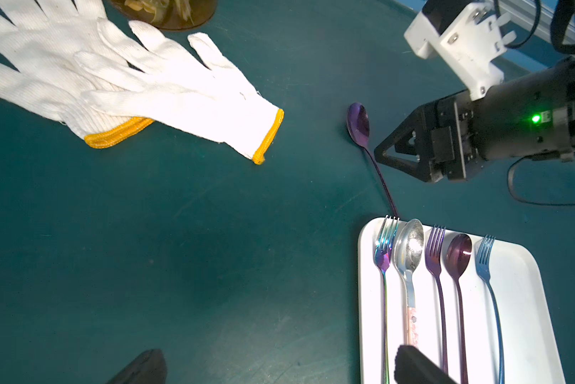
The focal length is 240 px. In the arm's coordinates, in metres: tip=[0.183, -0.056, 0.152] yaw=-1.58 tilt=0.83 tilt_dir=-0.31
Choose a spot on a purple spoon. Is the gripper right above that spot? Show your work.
Purple spoon: at (357, 115)
Where the gripper would land: (235, 311)
Offset right in the picture ≈ 0.143 m
Offset up in the picture ≈ 0.220 m
Picture right, in the arm's axes = (cos(yaw), sin(yaw)) = (cos(-1.58), sin(-1.58)) = (-0.009, -1.000)
Picture up, in the arm's axes = (-sin(yaw), cos(yaw)) = (1.000, -0.009)
Move = offset right · picture right + offset up · picture up = 0.143 · (-0.009, -1.000) + 0.220 · (1.000, -0.009) = (0.219, -0.145) m
Goal = tip + move = (0.183, -0.056) + (0.219, -0.145) = (0.402, -0.201) m
Distance to move = √(0.219² + (-0.145)²) = 0.263 m
Lined up (within 0.02 m)? 0.263 ≥ 0.02, so no
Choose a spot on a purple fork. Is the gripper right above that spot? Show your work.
Purple fork: at (433, 251)
Where the gripper would land: (235, 311)
Offset right in the picture ≈ 0.242 m
Offset up in the picture ≈ 0.060 m
Picture right, in the arm's axes = (cos(yaw), sin(yaw)) = (cos(-1.58), sin(-1.58)) = (-0.009, -1.000)
Picture up, in the arm's axes = (-sin(yaw), cos(yaw)) = (1.000, -0.009)
Move = offset right · picture right + offset up · picture up = 0.242 · (-0.009, -1.000) + 0.060 · (1.000, -0.009) = (0.058, -0.243) m
Goal = tip + move = (0.183, -0.056) + (0.058, -0.243) = (0.241, -0.299) m
Distance to move = √(0.058² + (-0.243)²) = 0.250 m
Lined up (within 0.02 m)? 0.250 ≥ 0.02, so no
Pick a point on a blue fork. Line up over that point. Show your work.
Blue fork: at (488, 242)
Where the gripper would land: (235, 311)
Offset right in the picture ≈ 0.346 m
Offset up in the picture ≈ 0.076 m
Picture right, in the arm's axes = (cos(yaw), sin(yaw)) = (cos(-1.58), sin(-1.58)) = (-0.009, -1.000)
Picture up, in the arm's axes = (-sin(yaw), cos(yaw)) = (1.000, -0.009)
Move = offset right · picture right + offset up · picture up = 0.346 · (-0.009, -1.000) + 0.076 · (1.000, -0.009) = (0.073, -0.347) m
Goal = tip + move = (0.183, -0.056) + (0.073, -0.347) = (0.256, -0.403) m
Distance to move = √(0.073² + (-0.347)²) = 0.355 m
Lined up to begin with (within 0.02 m)? 0.355 ≥ 0.02, so no
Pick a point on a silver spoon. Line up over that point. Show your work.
Silver spoon: at (409, 245)
Where the gripper would land: (235, 311)
Offset right in the picture ≈ 0.192 m
Offset up in the picture ≈ 0.063 m
Picture right, in the arm's axes = (cos(yaw), sin(yaw)) = (cos(-1.58), sin(-1.58)) = (-0.009, -1.000)
Picture up, in the arm's axes = (-sin(yaw), cos(yaw)) = (1.000, -0.009)
Move = offset right · picture right + offset up · picture up = 0.192 · (-0.009, -1.000) + 0.063 · (1.000, -0.009) = (0.061, -0.193) m
Goal = tip + move = (0.183, -0.056) + (0.061, -0.193) = (0.244, -0.249) m
Distance to move = √(0.061² + (-0.193)²) = 0.202 m
Lined up to begin with (within 0.02 m)? 0.202 ≥ 0.02, so no
